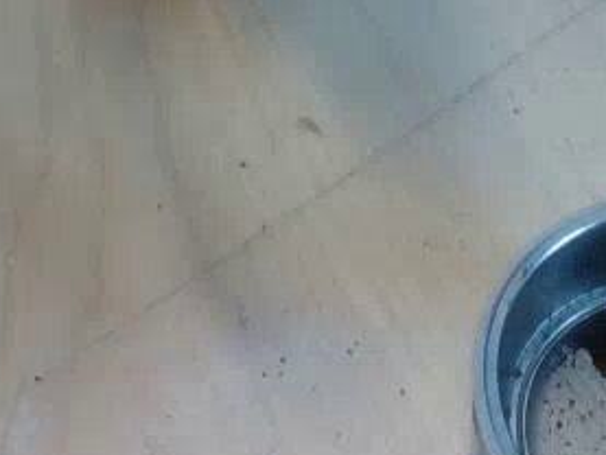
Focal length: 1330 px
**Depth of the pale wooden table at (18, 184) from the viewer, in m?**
0.239

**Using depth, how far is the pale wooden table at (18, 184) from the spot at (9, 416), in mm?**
44

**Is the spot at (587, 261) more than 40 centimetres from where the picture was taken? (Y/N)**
N

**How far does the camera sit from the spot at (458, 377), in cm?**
21.5

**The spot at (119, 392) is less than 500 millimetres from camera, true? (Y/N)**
Y

